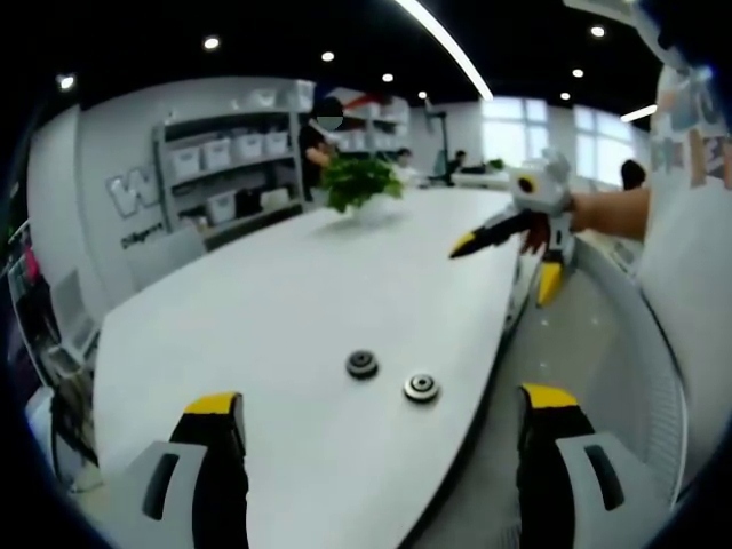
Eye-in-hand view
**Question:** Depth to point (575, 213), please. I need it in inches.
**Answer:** 9.1 inches

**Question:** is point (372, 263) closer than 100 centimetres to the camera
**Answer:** Yep

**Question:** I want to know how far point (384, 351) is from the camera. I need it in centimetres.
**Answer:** 35.1 centimetres

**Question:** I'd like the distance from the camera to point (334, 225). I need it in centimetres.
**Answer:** 103.6 centimetres

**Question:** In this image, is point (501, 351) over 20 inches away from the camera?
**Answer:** Nope

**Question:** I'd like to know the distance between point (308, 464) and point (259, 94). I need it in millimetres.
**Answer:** 2787 millimetres

